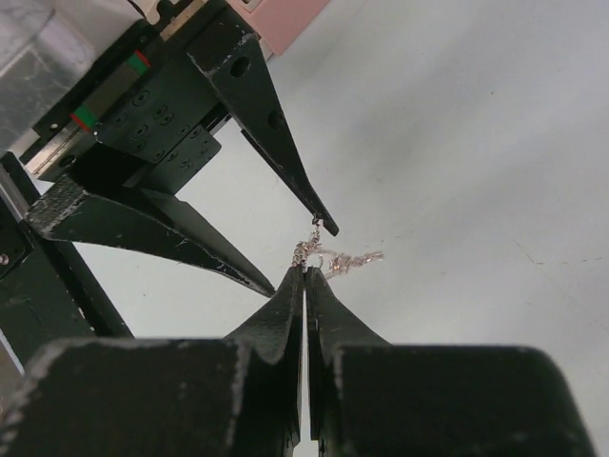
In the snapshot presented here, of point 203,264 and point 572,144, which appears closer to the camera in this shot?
point 203,264

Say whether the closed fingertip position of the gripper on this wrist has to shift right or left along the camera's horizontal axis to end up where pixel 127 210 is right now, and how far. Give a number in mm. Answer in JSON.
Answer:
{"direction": "left", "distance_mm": 65}

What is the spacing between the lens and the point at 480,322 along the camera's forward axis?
0.344m

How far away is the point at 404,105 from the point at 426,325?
0.213m

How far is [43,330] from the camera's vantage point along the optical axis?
1.545 feet

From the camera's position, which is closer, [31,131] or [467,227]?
[31,131]

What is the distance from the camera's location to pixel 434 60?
35.3 centimetres

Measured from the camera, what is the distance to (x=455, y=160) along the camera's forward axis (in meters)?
0.349

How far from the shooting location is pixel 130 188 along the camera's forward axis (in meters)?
0.152

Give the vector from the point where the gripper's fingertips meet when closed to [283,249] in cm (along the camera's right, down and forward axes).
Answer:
(-2.6, 0.3, 24.3)

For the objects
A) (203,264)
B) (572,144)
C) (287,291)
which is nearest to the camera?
(287,291)

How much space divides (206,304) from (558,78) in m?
0.410

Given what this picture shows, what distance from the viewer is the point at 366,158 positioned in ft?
1.214

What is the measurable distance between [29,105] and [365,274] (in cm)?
31.1

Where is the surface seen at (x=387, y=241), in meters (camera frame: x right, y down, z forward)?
(0.077, 0.010, 0.365)

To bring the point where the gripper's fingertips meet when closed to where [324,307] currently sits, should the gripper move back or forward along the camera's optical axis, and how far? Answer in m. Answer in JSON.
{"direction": "back", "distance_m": 0.052}

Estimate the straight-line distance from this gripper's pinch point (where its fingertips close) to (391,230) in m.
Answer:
0.230

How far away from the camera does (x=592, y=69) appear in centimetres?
32.0

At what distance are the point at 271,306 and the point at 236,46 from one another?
0.081 m

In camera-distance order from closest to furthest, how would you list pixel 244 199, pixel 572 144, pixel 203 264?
pixel 203 264, pixel 572 144, pixel 244 199

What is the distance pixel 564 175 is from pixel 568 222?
41 millimetres

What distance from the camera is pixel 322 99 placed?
1.251 feet

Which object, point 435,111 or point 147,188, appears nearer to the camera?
point 147,188

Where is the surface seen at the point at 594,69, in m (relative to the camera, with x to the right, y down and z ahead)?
(0.248, -0.140, 0.320)

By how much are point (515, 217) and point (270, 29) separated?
0.939ft

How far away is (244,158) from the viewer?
1.322 feet

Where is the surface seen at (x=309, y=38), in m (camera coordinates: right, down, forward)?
(0.001, -0.200, 0.384)
